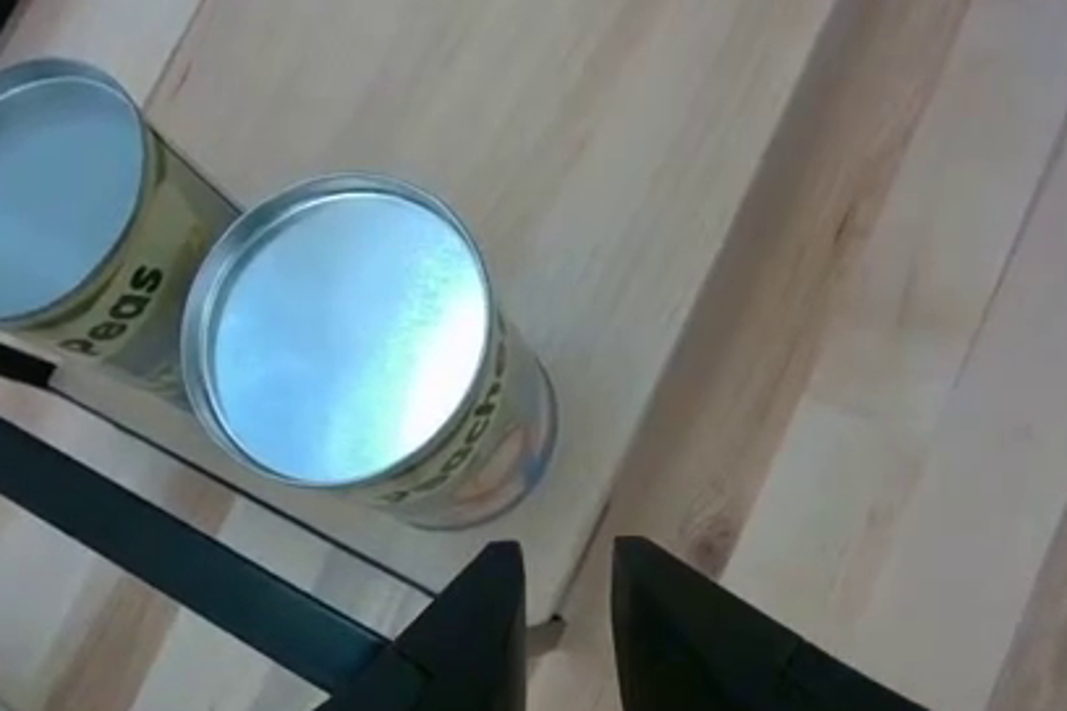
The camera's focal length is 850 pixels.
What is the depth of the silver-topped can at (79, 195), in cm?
20.1
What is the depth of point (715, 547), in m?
0.287
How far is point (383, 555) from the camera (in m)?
0.266
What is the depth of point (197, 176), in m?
0.219
